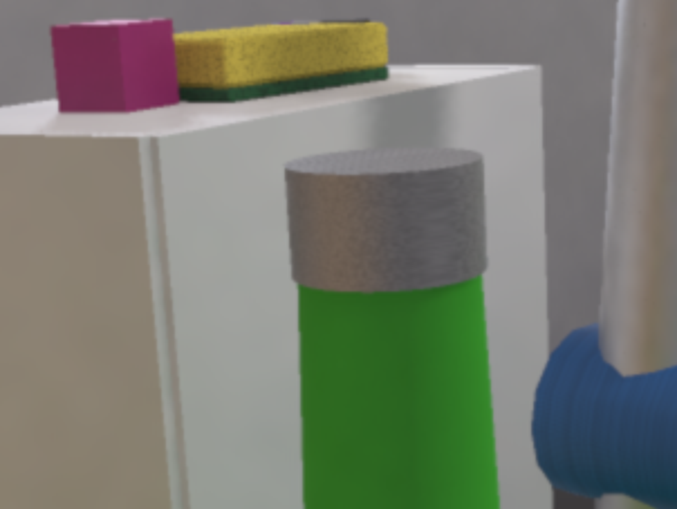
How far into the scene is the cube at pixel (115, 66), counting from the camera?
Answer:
23.7 inches.
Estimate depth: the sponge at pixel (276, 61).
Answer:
25.3 inches.
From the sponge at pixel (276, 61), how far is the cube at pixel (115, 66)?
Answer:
2.9 inches.
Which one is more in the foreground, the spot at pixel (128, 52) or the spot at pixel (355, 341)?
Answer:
The spot at pixel (355, 341).
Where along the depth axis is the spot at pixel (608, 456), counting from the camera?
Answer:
22.3 inches.
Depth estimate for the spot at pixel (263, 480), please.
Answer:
22.5 inches.
